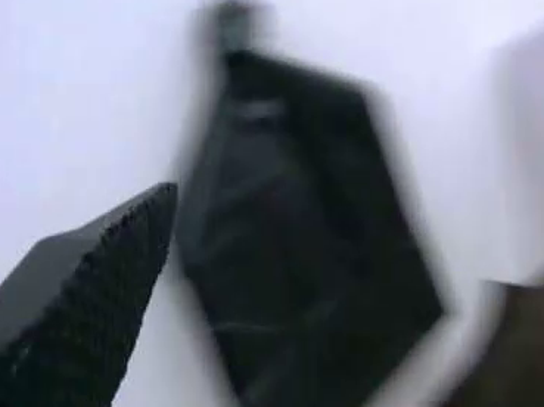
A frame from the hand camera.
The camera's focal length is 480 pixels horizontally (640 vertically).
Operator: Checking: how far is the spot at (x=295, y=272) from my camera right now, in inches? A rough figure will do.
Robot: 22 in
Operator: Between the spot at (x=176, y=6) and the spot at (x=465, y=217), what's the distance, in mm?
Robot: 470 mm
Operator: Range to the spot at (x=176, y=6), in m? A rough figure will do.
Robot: 0.56 m
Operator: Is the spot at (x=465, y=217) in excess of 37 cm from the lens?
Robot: Yep
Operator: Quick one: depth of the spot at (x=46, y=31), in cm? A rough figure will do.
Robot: 50 cm
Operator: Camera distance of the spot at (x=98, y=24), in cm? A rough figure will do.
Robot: 52 cm
